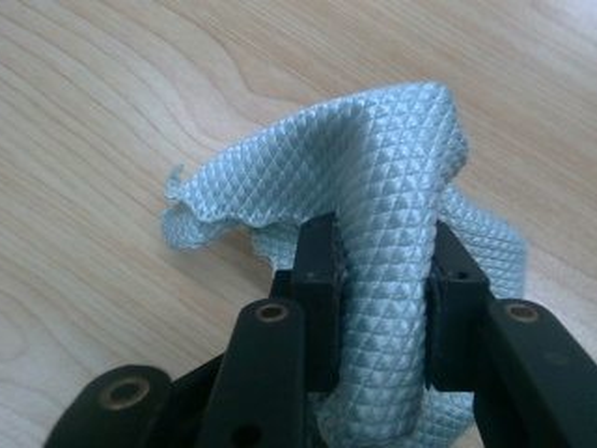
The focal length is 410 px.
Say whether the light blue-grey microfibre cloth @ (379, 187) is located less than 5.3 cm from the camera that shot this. no
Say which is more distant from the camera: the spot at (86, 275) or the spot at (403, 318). the spot at (86, 275)
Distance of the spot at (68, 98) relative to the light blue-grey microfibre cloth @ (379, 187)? 14.2 cm
